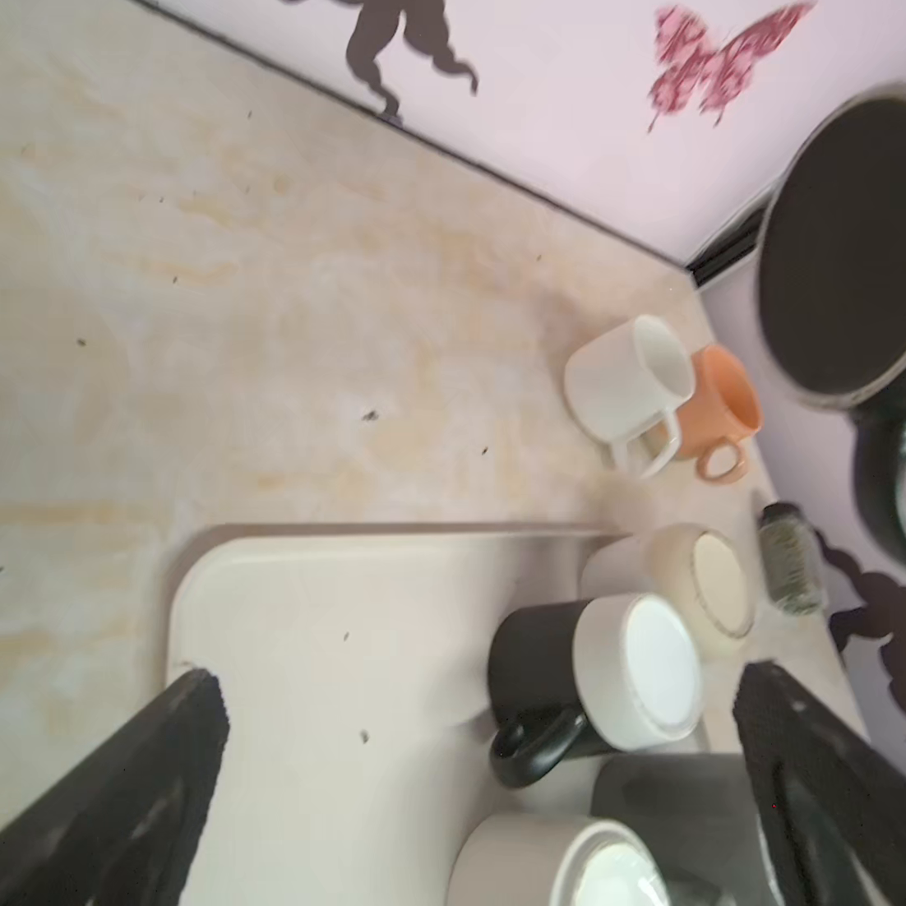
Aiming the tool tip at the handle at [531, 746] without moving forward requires three centimetres right and nineteen centimetres down.
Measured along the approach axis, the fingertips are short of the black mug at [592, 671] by fourteen centimetres.
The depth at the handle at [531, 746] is twenty-eight centimetres.
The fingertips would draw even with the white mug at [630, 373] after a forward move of thirty-six centimetres.
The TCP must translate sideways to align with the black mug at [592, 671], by six centimetres right.
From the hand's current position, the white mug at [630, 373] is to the right.
